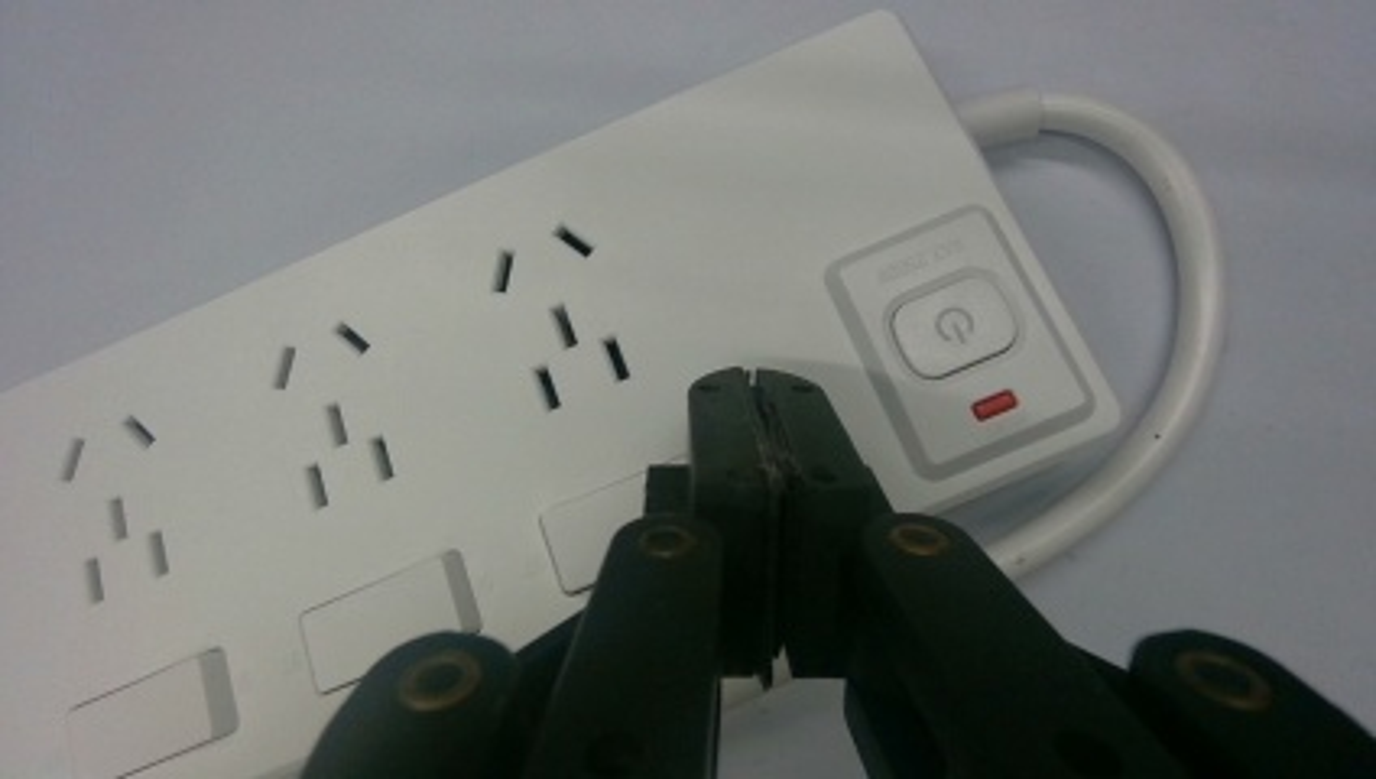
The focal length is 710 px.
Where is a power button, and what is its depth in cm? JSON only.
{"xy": [952, 326], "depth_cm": 11.0}
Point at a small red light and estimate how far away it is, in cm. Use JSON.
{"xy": [1001, 400], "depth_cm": 10.7}
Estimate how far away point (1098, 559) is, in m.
0.124
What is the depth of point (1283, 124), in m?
0.136
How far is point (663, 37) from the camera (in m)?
0.160
